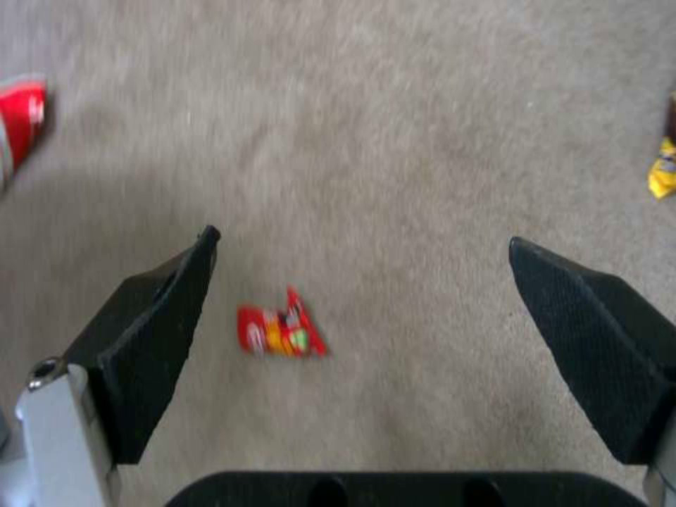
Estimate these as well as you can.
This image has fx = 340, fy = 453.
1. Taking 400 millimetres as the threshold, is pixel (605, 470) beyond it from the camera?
No.
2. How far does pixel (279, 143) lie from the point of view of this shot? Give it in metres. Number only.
0.351
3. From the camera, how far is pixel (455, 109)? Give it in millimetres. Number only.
350
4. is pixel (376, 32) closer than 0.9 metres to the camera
Yes.
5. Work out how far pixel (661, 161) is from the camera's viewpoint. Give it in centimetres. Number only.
30.6
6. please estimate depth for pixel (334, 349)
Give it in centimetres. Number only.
26.9
